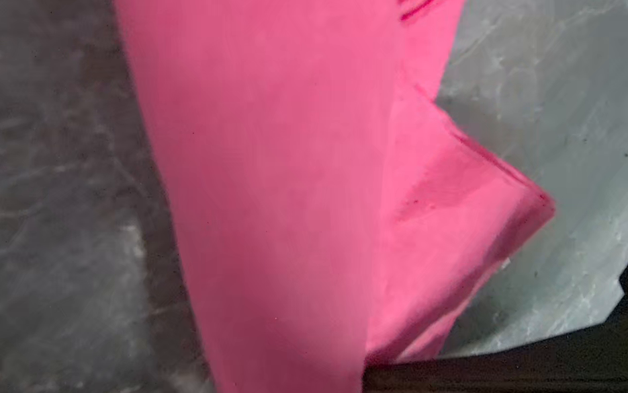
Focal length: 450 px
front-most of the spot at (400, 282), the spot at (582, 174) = the spot at (400, 282)
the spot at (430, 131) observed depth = 0.09 m
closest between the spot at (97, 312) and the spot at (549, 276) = the spot at (97, 312)
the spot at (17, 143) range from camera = 0.06 m
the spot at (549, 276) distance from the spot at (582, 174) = 0.04 m
